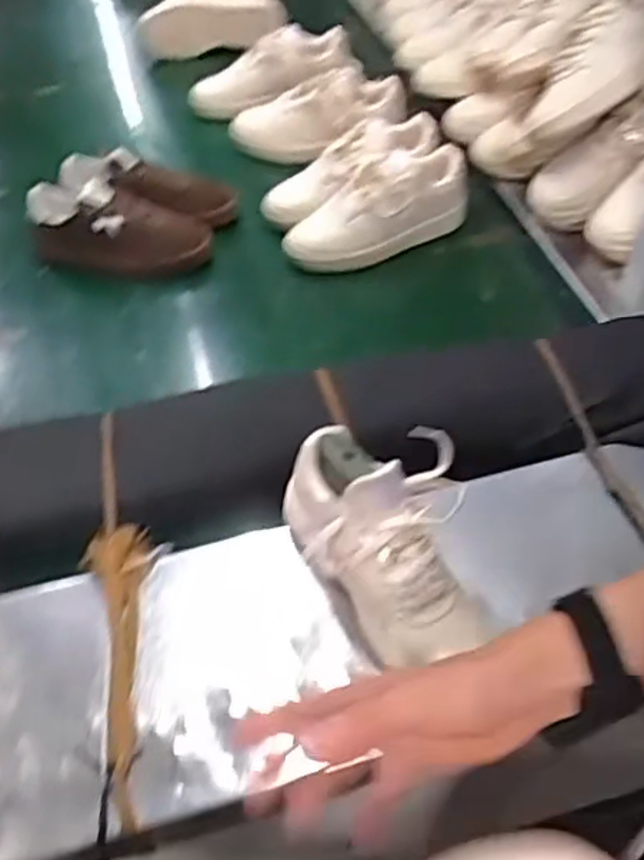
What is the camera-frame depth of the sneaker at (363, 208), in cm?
112.7
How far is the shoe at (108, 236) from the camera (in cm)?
112.6
